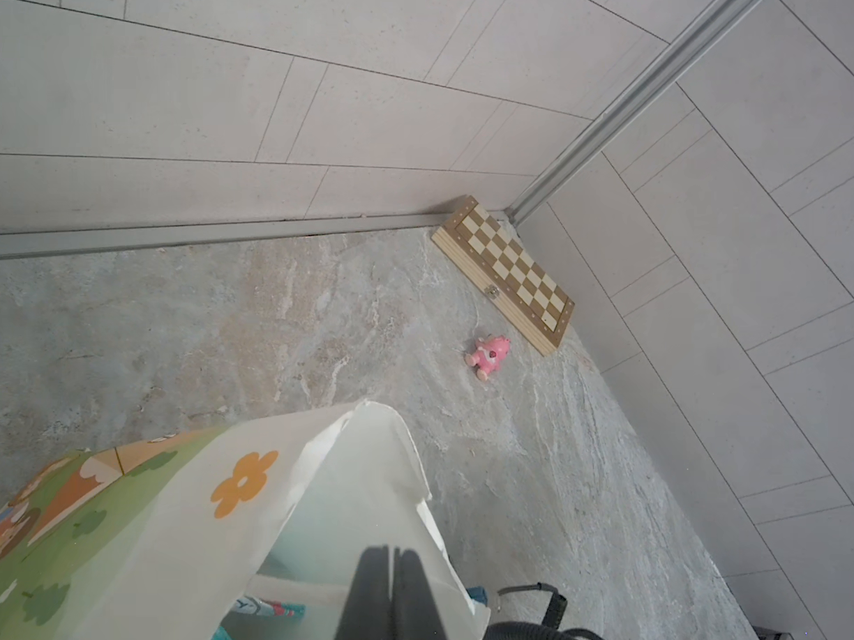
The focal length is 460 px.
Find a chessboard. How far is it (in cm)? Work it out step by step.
Location: (490, 256)
Endpoints: (451, 216), (564, 334)
Size in pixels = √((564 − 451)² + (334 − 216)²) = 163 px
True size ≈ 24.2 cm
Distance from the camera = focal length × true size / size in pixels = 460 × 24.2 / 163 = 68.3 cm
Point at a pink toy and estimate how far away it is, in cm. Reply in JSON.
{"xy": [490, 349], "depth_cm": 61.1}
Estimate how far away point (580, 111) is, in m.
0.726
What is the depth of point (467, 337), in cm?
64.1
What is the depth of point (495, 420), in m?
0.592
